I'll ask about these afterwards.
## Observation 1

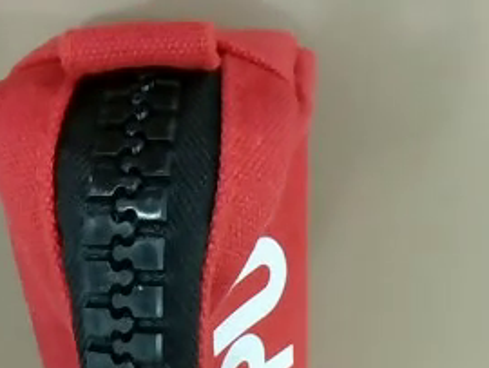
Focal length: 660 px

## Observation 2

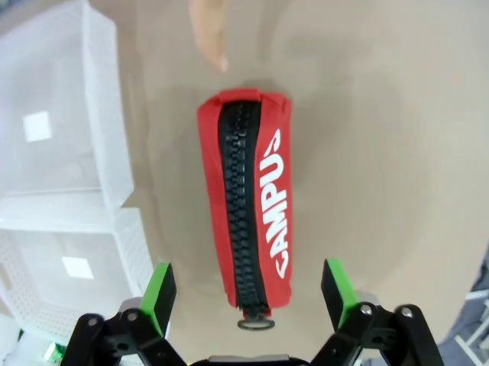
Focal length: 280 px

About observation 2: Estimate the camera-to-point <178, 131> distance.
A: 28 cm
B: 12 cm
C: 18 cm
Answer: A
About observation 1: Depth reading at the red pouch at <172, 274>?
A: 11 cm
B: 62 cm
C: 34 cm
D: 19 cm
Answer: A
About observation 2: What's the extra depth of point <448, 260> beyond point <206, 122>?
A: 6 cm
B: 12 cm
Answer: B
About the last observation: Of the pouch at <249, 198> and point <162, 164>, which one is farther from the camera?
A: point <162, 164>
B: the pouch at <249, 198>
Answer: A
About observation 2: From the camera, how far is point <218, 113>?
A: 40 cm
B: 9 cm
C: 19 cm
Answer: C
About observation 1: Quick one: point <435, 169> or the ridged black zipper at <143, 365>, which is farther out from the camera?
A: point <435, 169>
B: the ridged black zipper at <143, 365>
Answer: A
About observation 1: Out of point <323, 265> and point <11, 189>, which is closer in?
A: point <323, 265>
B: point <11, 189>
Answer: B
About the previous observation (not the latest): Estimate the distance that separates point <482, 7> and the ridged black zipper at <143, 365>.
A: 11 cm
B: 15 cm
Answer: B
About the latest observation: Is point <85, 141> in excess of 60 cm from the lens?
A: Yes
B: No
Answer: B
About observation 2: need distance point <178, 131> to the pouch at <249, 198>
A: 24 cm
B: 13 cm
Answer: B
